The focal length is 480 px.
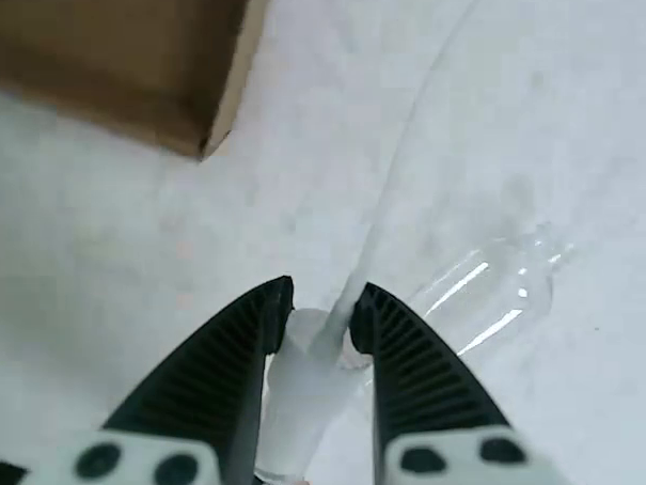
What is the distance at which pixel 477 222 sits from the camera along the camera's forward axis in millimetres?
219

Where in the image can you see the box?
[207, 135]

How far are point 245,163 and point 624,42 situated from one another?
16.7cm

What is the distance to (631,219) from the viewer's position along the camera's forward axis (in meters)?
0.214

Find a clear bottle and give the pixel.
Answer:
[491, 290]

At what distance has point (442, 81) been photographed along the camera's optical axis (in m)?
0.202

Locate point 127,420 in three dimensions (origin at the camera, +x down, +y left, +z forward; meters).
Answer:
(0.031, 0.034, 0.086)

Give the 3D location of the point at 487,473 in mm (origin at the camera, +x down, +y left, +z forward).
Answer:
(35, -25, 73)

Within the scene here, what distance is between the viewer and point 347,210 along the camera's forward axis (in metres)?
0.223

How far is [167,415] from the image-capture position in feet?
0.289

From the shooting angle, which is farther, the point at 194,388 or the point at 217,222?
the point at 217,222

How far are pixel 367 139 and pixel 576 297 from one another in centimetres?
12.5

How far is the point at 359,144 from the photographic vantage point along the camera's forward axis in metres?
0.213

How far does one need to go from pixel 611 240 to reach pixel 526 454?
0.176 metres

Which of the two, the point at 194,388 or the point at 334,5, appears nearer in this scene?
the point at 194,388

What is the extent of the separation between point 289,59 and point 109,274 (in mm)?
136

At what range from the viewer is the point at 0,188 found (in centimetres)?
23.3

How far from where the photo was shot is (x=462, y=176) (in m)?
0.213
